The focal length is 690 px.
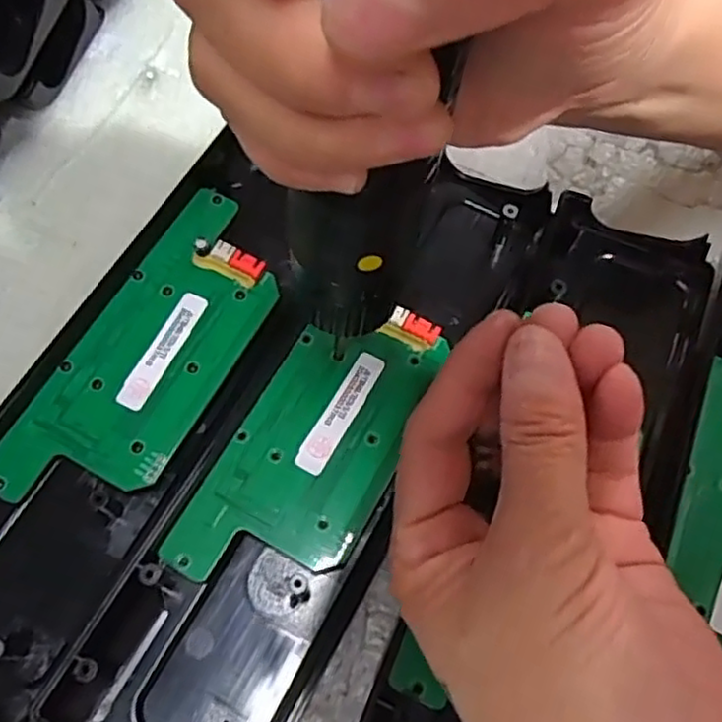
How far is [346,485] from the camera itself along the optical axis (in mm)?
238

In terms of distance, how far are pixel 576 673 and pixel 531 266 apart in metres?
0.177

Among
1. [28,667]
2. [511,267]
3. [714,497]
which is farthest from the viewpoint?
[511,267]

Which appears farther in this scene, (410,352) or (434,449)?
(410,352)

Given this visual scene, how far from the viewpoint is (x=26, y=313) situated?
267 mm

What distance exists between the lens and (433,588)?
0.563ft

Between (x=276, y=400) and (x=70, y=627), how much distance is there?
0.325ft

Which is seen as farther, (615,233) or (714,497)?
(615,233)

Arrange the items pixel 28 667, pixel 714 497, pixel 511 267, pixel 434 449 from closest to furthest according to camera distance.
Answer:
pixel 434 449
pixel 28 667
pixel 714 497
pixel 511 267

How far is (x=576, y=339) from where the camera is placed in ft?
0.547

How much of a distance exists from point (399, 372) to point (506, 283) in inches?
2.46

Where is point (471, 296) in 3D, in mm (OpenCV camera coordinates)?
(44, -26, 276)

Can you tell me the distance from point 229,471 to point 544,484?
119 mm

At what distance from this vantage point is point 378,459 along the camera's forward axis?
0.243m

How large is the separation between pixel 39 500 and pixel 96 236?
10.6 cm

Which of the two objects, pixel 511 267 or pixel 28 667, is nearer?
pixel 28 667

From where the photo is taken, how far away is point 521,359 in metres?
0.163

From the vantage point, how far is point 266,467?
23.8cm

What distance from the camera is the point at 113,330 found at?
0.256m

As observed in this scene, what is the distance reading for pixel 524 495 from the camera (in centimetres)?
15.5

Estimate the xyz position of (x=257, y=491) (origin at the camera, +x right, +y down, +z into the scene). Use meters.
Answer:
(-0.035, 0.044, 0.235)

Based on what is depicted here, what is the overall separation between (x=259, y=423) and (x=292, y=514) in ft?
0.113

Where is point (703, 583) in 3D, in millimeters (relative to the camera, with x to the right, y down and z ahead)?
(112, 73, 231)
